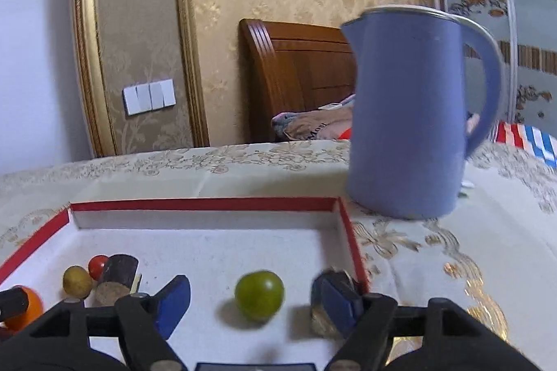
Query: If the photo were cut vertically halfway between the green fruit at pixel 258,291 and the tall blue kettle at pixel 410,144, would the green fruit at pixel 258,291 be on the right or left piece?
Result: Left.
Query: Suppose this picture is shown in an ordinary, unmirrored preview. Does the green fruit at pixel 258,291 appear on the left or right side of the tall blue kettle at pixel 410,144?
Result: Left.
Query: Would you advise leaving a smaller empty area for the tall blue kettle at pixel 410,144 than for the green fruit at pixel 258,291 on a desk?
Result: No.
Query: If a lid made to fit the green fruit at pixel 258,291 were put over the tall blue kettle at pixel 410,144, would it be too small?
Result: Yes.
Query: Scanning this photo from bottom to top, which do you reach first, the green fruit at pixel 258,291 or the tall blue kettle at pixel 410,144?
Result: The green fruit.
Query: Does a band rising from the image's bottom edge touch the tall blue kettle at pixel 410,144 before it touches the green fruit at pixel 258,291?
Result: No.
